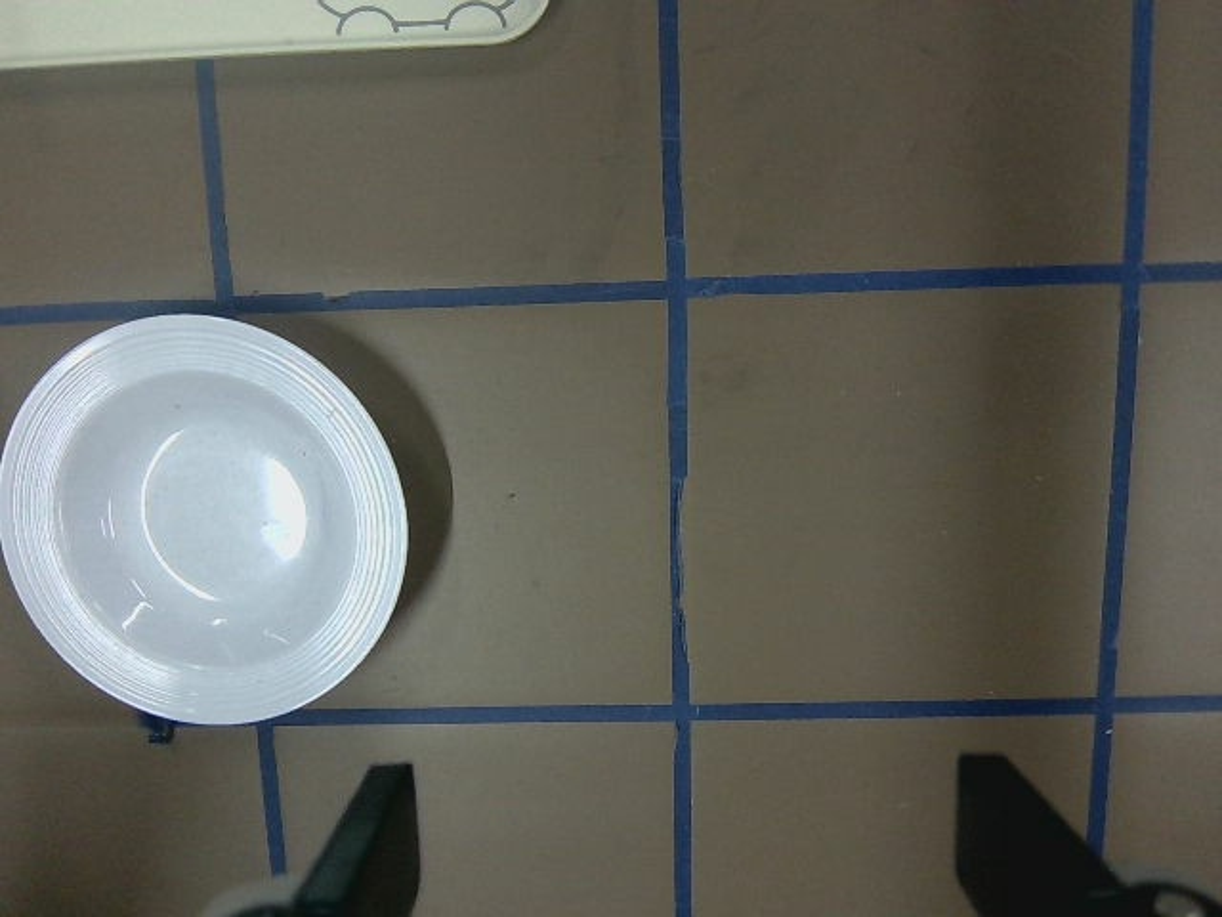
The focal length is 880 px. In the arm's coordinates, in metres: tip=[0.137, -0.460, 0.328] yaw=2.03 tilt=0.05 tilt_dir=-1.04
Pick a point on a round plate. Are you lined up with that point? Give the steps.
Round plate: pixel (205, 516)
Going straight down, the gripper lands at: (668, 505)
Offset right in the picture ~ -0.258 m
Offset up in the picture ~ -0.003 m
Picture right, in the arm's axes = (cos(yaw), sin(yaw)) = (cos(2.03), sin(2.03)) = (-0.443, 0.896)
Picture up, in the arm's axes = (-sin(yaw), cos(yaw)) = (-0.896, -0.443)
Move = offset right * picture right + offset up * picture up = -0.258 * (-0.443, 0.896) + (-0.003) * (-0.896, -0.443) = (0.117, -0.230) m
Target = tip + move = (0.137, -0.460) + (0.117, -0.230) = (0.254, -0.690) m
Length of the move = sqrt(0.117**2 + (-0.230)**2) = 0.258 m
Lined up (within 0.02 m)? 0.258 >= 0.02, so no
